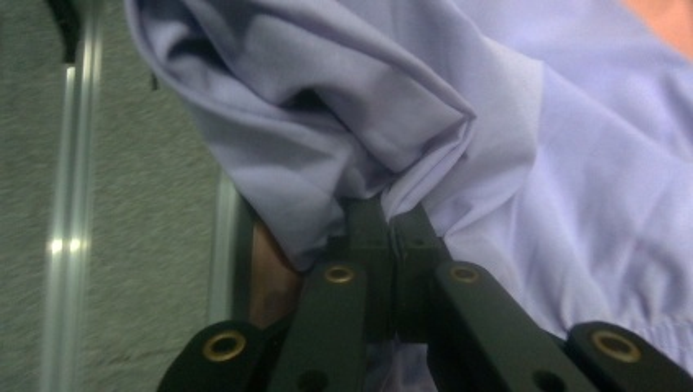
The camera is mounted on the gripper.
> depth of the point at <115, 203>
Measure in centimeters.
83.2 centimeters
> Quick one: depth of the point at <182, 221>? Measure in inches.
32.1 inches
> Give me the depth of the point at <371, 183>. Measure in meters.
0.113 meters
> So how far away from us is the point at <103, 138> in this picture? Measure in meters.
0.873 meters
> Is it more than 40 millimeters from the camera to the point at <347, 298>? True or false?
True
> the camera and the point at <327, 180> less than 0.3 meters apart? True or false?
True
